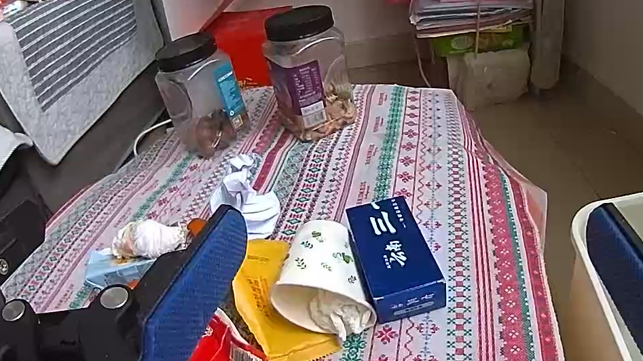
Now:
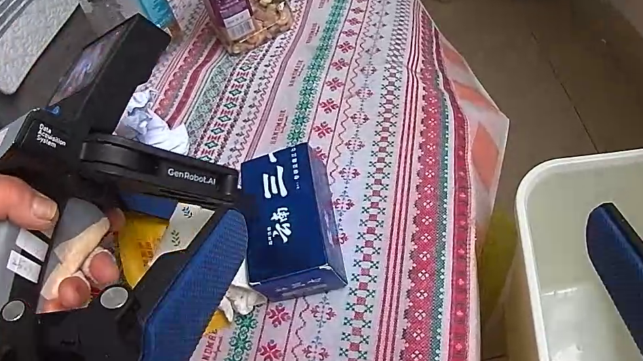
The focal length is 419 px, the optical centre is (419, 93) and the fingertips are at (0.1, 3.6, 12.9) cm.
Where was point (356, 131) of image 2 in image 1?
[432, 195]
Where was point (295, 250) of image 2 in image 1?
[411, 271]
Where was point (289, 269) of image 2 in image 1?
[406, 284]
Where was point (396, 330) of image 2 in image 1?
[494, 333]
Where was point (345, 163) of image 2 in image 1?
[427, 218]
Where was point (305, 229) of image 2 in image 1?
[419, 256]
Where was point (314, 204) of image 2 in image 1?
[419, 237]
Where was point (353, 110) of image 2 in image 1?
[427, 180]
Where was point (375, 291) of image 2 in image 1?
[471, 307]
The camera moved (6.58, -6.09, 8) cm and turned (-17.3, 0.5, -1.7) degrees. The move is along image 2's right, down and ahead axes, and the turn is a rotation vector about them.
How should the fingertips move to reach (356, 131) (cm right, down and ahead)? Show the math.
Match in image 1: (432, 195)
Lens distortion: small
With the camera's turn undone = (432, 195) rotated by (17.3, -0.5, 1.7) degrees = (427, 67)
Parallax in x = 427 − 356 = 71 px
Pixels from centre = 427 − 419 = 8 px
Depth = (focal length × move right − pixels from centre × move ahead) / parallax = (419 × 6.58 − 8 × 8) / 71 = (2757.02 − 64) / 71 = 2693.02 / 71 = 37.9 cm
Right of the camera = (x − centre x) × depth / focal length = (356 − 419) × 37.9 / 419 = -5.7 cm
Down from the camera = (y − centre y) × depth / focal length = (131 − 93) × 37.9 / 419 = 3.4 cm
From the fingertips = (right, down, depth) − fingertips = (-5.7, 3.4, 37.9) − (0.1, 3.6, 12.9) = (-5.8, -0.2, 25.0) cm
Would the fingertips close on that exact spot? no
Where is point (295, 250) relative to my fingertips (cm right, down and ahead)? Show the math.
Match in image 1: (411, 271)
Lens distortion: large, but it mostly cancels out here
With the camera's turn undone = (411, 271) rotated by (17.3, -0.5, 1.7) degrees = (405, 135)
Parallax in y = 135 − 250 = -115 px
Pixels from centre = 135 − 93 = 42 px
Depth = (focal length × move down − pixels from centre × move ahead) / parallax = (419 × (-6.09) − 42 × 8) / (-115) = (-2551.71 − 336) / (-115) = -2887.71 / (-115) = 25.1 cm
Right of the camera ≈ -8.1 cm
Down from the camera ≈ 10.2 cm
From the fingertips = (right, down, depth) − fingertips = (-8.1, 10.2, 25.1) − (0.1, 3.6, 12.9) = (-8.2, 6.6, 12.2) cm
Would the fingertips close on that exact spot? no
